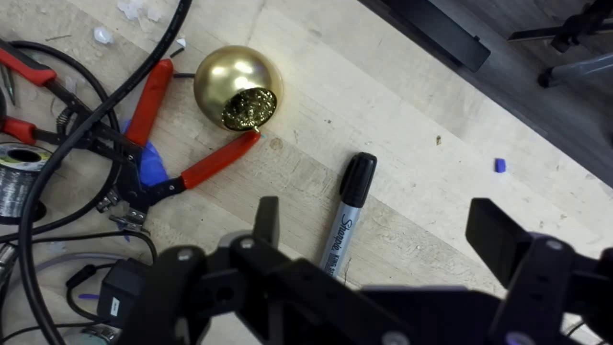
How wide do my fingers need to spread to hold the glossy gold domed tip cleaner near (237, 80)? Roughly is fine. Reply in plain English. 7 cm, roughly.
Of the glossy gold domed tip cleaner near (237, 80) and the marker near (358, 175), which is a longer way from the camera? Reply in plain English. Looks like the marker.
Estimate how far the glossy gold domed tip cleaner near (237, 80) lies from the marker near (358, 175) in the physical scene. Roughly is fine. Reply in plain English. roughly 14 cm
